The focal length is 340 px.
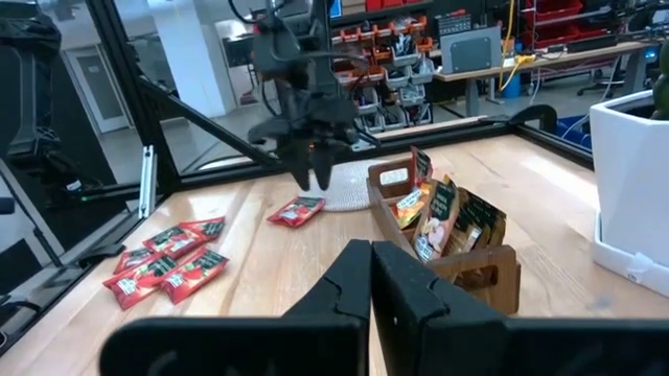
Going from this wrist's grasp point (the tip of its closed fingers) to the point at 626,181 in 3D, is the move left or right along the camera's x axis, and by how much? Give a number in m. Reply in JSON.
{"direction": "right", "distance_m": 0.220}

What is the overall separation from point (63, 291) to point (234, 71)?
442.5 centimetres

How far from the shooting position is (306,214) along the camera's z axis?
1.660ft

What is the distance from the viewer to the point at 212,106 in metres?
4.461

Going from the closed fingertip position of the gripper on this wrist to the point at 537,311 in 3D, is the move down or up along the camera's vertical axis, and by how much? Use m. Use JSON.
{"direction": "down", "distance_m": 0.083}

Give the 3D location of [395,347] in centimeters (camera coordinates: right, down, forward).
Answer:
(1.4, 3.6, 7.7)

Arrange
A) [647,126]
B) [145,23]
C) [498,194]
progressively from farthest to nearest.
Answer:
[145,23] > [498,194] > [647,126]

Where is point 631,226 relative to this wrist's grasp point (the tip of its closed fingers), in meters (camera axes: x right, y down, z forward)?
(0.232, 0.012, 0.167)

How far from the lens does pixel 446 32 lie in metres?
2.068

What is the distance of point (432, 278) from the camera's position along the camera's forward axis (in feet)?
0.247

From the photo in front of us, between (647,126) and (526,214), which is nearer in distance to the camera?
(647,126)

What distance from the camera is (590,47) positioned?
2118mm

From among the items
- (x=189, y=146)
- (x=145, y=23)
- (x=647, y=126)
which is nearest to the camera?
(x=647, y=126)

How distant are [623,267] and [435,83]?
7.208 ft

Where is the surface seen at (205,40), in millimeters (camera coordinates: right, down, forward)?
(-1636, -1874, 4246)

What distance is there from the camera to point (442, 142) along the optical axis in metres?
0.720

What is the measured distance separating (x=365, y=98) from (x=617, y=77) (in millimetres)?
3057

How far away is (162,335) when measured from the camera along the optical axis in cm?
3.6

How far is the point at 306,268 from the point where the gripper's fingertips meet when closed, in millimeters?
294

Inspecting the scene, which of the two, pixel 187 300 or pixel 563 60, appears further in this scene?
pixel 563 60

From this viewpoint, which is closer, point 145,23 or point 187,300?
point 187,300

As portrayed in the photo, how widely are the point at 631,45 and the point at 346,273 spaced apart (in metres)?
2.864

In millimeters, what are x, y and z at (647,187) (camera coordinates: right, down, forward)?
(232, -1, 250)

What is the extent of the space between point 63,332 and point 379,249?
1.357 ft

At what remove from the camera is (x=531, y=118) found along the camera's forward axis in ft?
2.297

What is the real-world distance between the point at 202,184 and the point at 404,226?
1.627 feet

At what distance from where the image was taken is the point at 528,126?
26.76 inches
